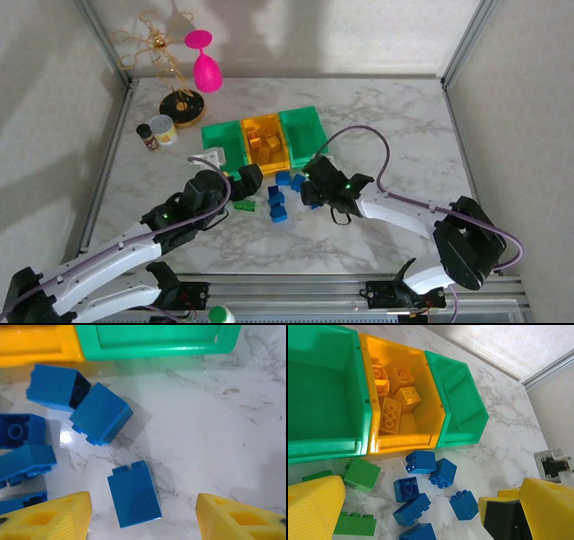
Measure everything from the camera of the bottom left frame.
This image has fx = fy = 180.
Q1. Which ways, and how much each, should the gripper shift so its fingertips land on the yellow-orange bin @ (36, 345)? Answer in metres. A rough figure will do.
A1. left: 0.09, up: 0.08, forward: 0.09

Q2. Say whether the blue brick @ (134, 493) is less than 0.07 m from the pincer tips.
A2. yes

